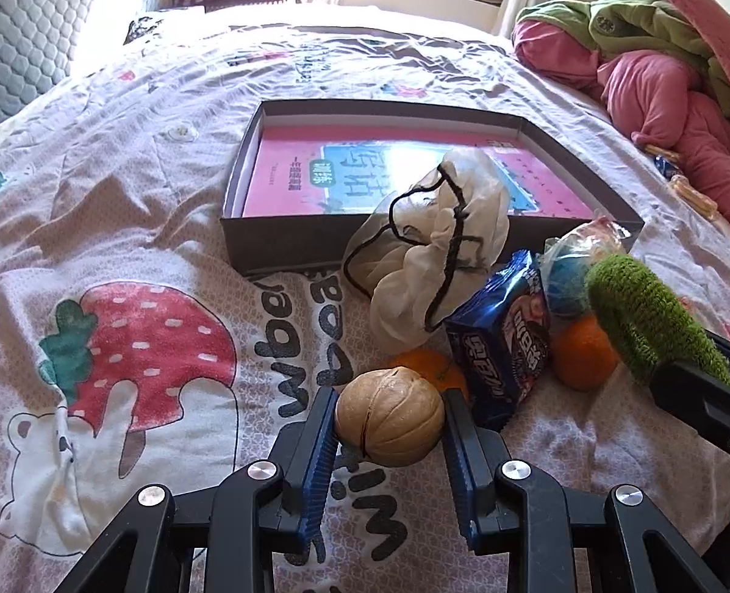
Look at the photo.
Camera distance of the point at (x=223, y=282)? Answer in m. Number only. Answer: 0.19
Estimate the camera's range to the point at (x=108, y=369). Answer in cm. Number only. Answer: 15
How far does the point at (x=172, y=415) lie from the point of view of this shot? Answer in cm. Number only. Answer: 14
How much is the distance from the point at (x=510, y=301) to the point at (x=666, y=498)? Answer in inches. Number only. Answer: 6
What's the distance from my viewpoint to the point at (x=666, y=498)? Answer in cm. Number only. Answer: 13
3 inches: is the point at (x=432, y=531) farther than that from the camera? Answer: yes
